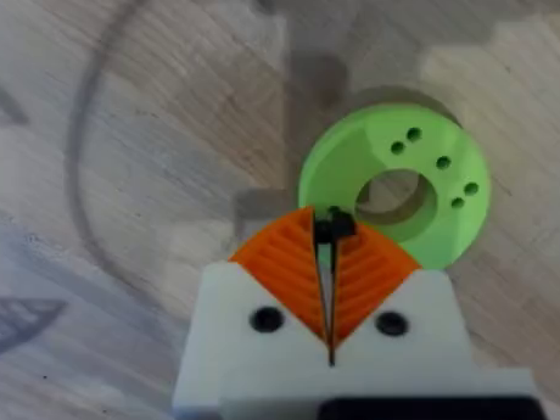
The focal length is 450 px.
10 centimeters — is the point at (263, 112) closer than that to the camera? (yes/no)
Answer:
No.
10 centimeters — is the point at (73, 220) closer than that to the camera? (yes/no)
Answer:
No.
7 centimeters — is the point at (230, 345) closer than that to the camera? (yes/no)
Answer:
No.
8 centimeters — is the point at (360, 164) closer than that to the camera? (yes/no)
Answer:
No.
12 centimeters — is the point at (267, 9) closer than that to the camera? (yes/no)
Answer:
No.
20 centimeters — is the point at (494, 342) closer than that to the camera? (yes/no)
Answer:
No.
